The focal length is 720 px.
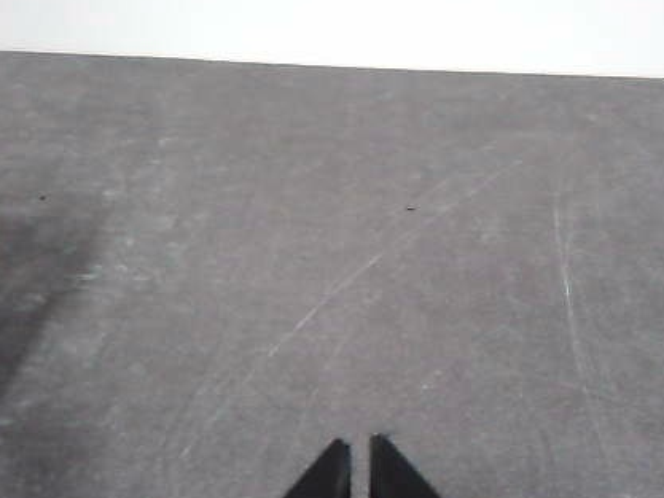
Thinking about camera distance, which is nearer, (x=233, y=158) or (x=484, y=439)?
(x=484, y=439)

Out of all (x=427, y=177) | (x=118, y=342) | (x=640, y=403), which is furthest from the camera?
(x=427, y=177)

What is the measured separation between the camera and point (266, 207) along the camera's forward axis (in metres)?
0.447

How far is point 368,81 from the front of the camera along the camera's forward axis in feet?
2.184

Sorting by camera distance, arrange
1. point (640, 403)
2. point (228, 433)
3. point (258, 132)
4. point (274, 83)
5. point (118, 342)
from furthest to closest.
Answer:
point (274, 83) > point (258, 132) > point (118, 342) > point (640, 403) > point (228, 433)

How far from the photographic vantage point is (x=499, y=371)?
322 millimetres

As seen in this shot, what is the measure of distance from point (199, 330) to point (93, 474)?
0.302 ft

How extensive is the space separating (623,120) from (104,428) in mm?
501

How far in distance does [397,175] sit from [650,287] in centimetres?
18.2

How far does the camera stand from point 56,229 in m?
0.414

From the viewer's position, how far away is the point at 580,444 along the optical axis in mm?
284

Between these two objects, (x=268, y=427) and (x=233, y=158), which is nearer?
(x=268, y=427)

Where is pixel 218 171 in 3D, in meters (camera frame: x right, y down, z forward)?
(-0.076, -0.052, 0.489)

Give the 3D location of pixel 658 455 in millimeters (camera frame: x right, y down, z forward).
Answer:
(131, 83, 281)

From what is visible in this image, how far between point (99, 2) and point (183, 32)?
7.7cm

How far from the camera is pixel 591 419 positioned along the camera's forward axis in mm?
297

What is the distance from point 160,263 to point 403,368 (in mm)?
149

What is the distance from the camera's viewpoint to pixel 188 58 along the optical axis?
0.695 m

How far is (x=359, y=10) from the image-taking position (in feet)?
2.209

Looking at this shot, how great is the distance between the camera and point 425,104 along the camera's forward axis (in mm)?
622

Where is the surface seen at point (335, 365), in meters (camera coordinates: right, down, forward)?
(0.001, 0.053, 0.322)

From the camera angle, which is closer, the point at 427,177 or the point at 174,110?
the point at 427,177
